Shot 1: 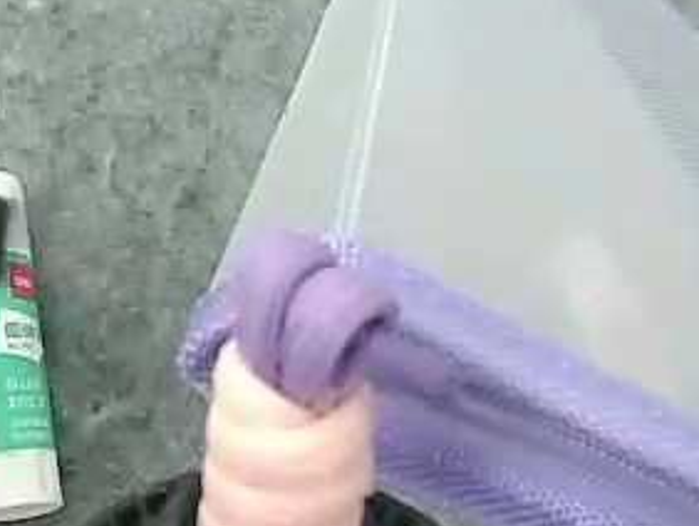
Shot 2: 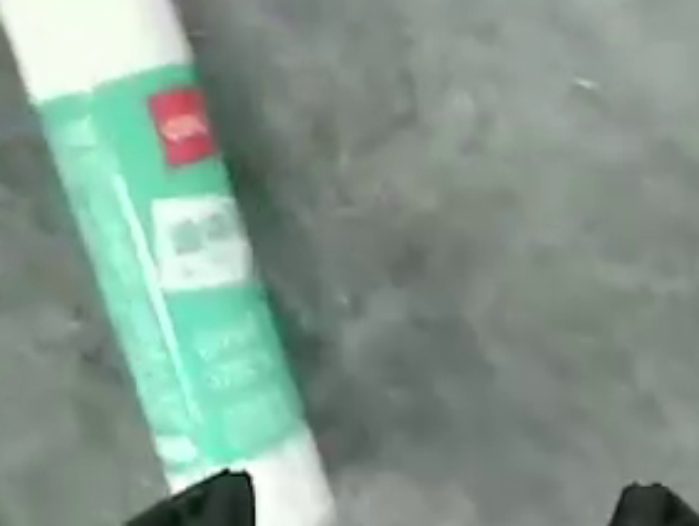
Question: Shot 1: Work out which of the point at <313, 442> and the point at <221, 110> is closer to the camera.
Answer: Of the point at <313, 442> and the point at <221, 110>, the camera is closer to the point at <313, 442>.

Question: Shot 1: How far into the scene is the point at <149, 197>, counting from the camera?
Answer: The point at <149, 197> lies at roughly 28.5 centimetres from the camera.

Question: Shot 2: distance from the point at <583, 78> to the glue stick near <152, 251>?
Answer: The distance from the point at <583, 78> to the glue stick near <152, 251> is 5.8 centimetres.

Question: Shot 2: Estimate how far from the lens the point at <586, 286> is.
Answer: In camera coordinates, the point at <586, 286> has a depth of 14.7 centimetres.

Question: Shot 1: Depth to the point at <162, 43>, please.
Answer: Measured from the camera, the point at <162, 43> is 30.2 centimetres away.

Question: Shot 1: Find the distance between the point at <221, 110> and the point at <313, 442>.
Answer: Going straight from the point at <221, 110> to the point at <313, 442> covers 21.2 centimetres.

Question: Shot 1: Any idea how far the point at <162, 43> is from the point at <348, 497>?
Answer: The 3D distance between the point at <162, 43> and the point at <348, 497> comes to 22.4 centimetres.

